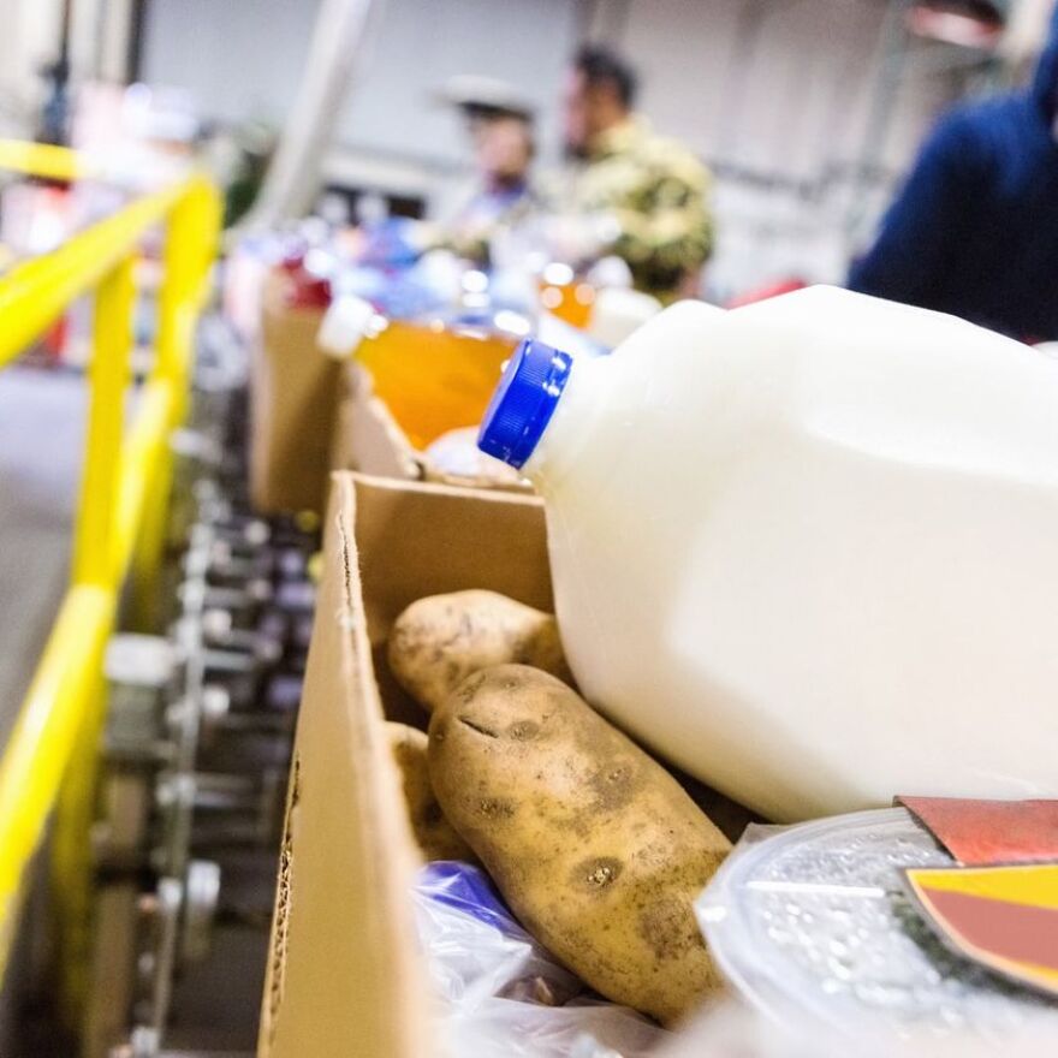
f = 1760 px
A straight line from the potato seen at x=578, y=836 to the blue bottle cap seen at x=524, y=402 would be 131 millimetres long.
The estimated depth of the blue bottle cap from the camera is 535 millimetres.
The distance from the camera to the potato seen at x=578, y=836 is 516 millimetres.
